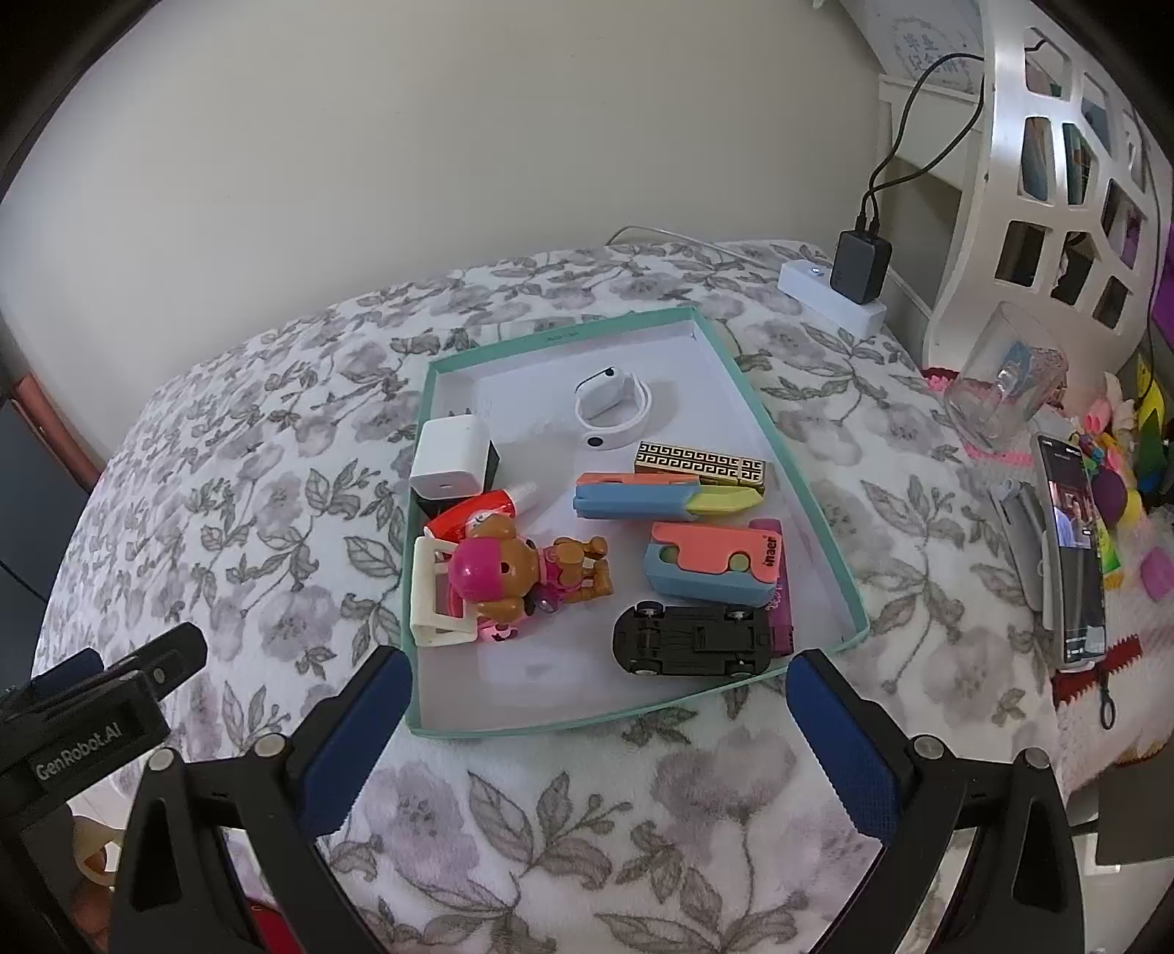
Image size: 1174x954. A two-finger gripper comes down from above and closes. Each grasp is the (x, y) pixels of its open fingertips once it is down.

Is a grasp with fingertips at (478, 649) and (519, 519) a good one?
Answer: Yes

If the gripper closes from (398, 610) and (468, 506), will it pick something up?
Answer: No

